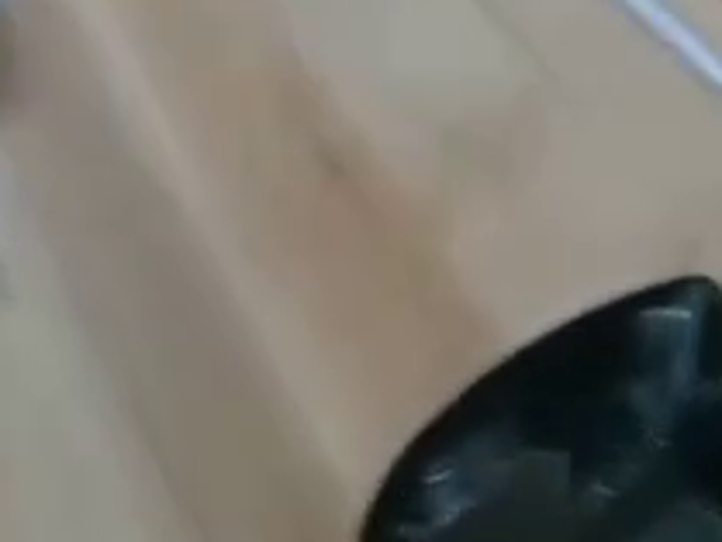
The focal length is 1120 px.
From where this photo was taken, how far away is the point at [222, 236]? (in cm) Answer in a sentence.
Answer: The depth of the point at [222, 236] is 28.3 cm.
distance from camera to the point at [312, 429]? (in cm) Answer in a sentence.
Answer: The depth of the point at [312, 429] is 25.0 cm.
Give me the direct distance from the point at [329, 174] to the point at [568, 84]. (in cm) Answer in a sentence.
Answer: The point at [329, 174] and the point at [568, 84] sit about 6.1 cm from each other.
